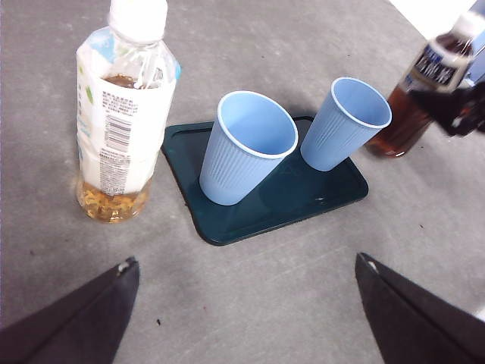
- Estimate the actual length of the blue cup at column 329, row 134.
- Around 0.122 m.
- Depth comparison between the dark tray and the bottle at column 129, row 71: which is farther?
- The dark tray.
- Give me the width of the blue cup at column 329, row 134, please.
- Around 0.072 m.
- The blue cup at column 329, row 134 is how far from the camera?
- Around 0.422 m.
